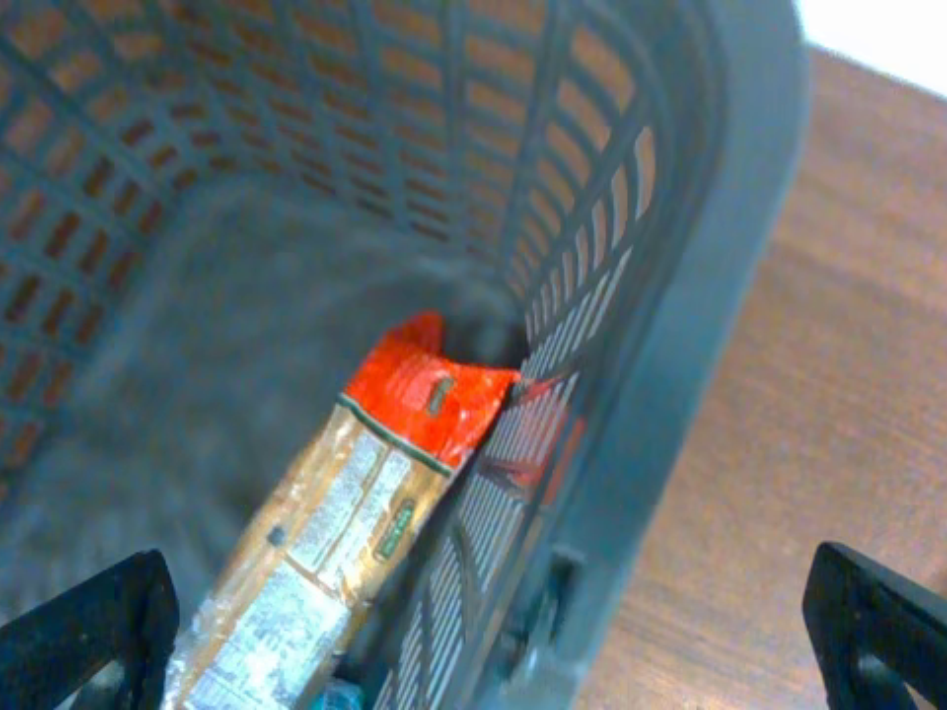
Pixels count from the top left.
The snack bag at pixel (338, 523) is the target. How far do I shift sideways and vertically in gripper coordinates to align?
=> 7.8 centimetres left, then 14.4 centimetres down
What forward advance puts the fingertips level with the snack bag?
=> 18.1 centimetres
